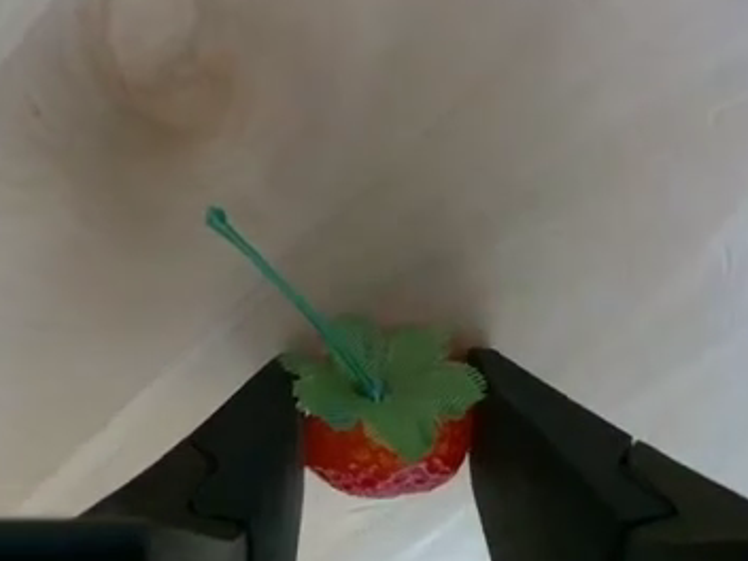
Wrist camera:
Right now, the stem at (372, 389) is 1.9 cm from the gripper tips.
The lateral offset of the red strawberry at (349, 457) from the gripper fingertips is 0.4 cm left.
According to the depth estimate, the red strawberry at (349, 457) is 9.0 cm from the camera.
